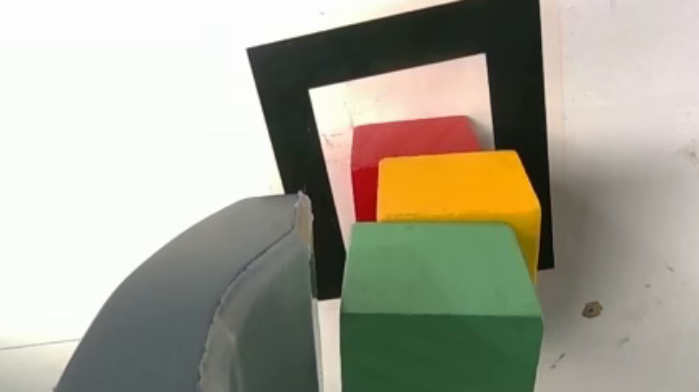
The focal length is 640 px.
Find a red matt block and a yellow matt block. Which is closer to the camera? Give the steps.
Red matt block: pixel (431, 135), depth ≈ 21.2 cm
Yellow matt block: pixel (454, 186), depth ≈ 17.1 cm
Comparison: 17.1 < 21.2
Answer: yellow matt block
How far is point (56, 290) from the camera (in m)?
0.28
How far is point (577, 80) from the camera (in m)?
0.21
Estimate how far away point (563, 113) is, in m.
0.22
